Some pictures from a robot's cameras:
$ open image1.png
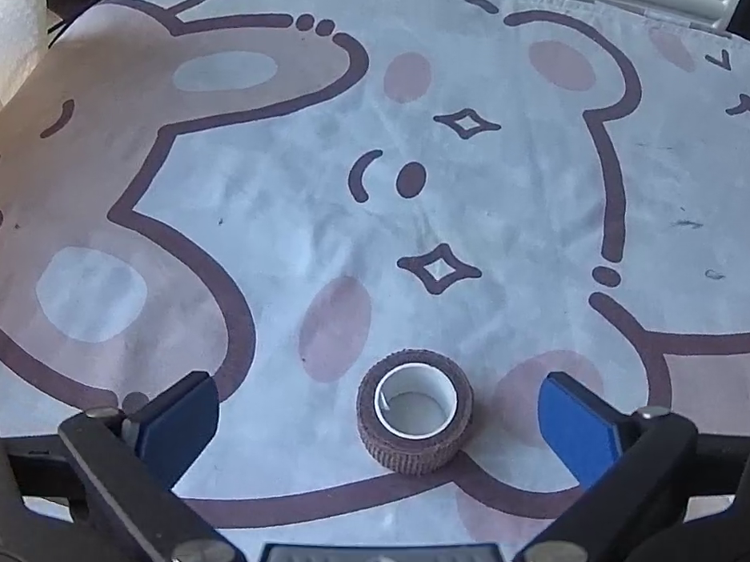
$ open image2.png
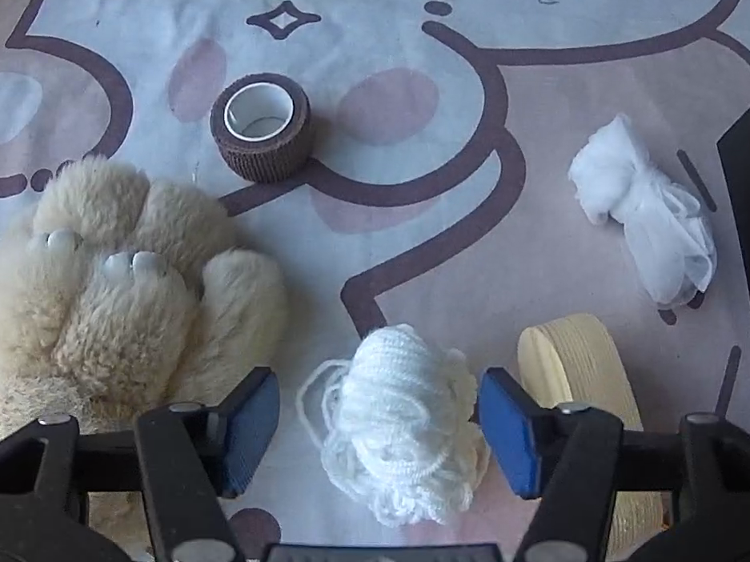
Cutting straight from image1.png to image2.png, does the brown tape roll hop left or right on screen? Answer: Left.
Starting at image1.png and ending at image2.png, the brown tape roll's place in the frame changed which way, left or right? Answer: Left.
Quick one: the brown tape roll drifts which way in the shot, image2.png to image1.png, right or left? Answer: Right.
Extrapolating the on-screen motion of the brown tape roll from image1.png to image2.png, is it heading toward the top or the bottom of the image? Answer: The top.
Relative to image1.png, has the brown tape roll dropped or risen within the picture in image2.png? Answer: Risen.
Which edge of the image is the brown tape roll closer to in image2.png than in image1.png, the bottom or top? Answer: Top.
